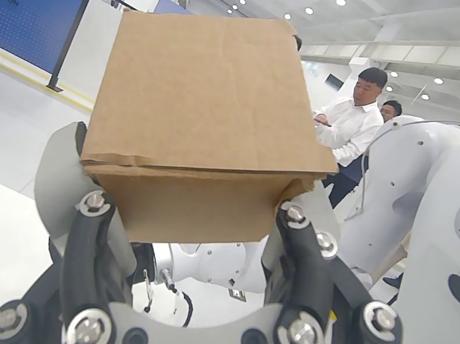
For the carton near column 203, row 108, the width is 8 cm.
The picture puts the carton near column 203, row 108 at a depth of 10 cm.
